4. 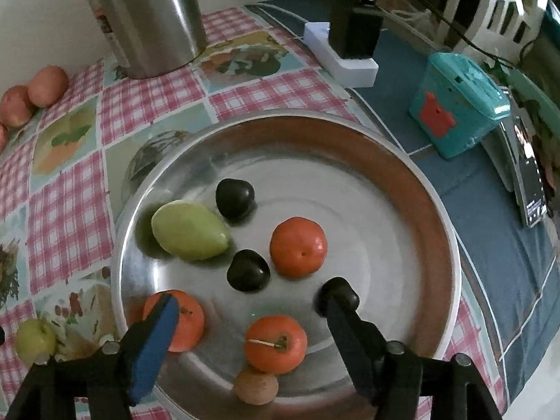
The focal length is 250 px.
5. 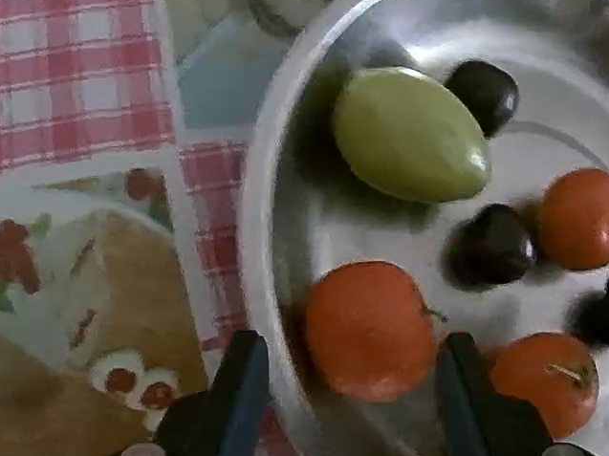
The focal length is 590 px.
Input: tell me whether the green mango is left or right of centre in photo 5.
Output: right
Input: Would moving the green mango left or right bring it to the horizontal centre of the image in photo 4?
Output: right
